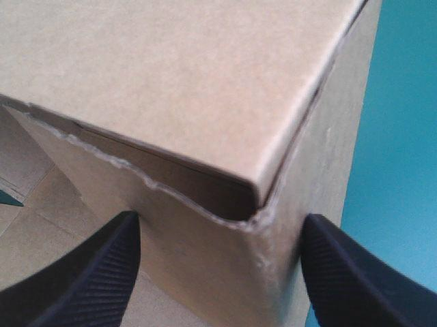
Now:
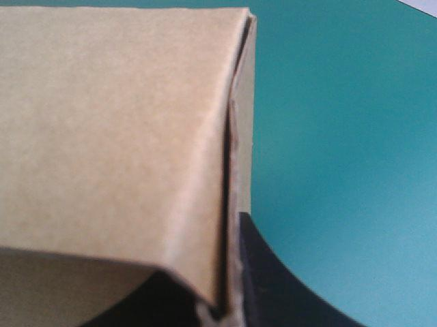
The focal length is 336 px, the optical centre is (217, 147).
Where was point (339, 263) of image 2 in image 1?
[403, 213]
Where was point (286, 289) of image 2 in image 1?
on the gripper
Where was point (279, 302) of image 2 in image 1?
on the gripper
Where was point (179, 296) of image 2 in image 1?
on the gripper
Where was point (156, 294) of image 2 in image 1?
on the gripper
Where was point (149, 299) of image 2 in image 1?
on the gripper
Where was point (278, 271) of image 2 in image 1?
on the gripper
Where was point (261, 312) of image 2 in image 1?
on the gripper
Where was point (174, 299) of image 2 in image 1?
on the gripper
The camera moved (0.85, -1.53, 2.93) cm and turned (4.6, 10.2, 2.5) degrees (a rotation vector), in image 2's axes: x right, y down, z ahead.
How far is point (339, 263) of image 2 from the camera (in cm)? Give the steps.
Match in image 1: (403, 213)
Lens distortion: small
Without the rotation = (403, 213) rotated by (-4.6, -10.2, -2.5) degrees = (337, 229)
Disparity in y = 229 - 263 = -34 px
Pixels from centre = 229 - 147 = 82 px
Depth = (focal length * move down - pixels from centre * move ahead) / disparity = (336 * (-1.53) - 82 * 2.93) / (-34) = (-514.08 - 240.26) / (-34) = -754.34 / (-34) = 22.2 cm
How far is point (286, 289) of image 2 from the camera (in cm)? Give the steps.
Match in image 1: it moves with the camera, so can't triangulate
Depth ≈ 7.3 cm
